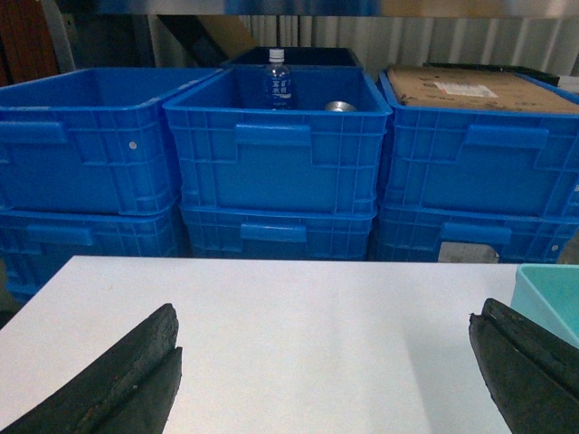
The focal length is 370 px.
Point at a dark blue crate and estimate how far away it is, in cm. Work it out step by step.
Position in the image: (238, 234)
Endpoints: (189, 231), (367, 237)
Span in pixels = sqrt((367 - 189)^2 + (237 - 231)^2) = 178 px
True span ≈ 29.6 cm
Depth = focal length * true span / span in pixels = 370 * 29.6 / 178 = 61.5 cm
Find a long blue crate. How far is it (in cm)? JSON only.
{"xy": [459, 160], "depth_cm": 55.1}
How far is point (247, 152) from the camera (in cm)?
53.4
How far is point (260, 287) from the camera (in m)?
0.51
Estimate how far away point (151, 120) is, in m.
0.51
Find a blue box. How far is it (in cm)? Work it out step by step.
Position in the image: (308, 158)
Endpoints: (175, 139), (381, 141)
Span in pixels = sqrt((381 - 175)^2 + (141 - 139)^2) = 206 px
True span ≈ 29.5 cm
Depth = focal length * true span / span in pixels = 370 * 29.5 / 206 = 53.0 cm
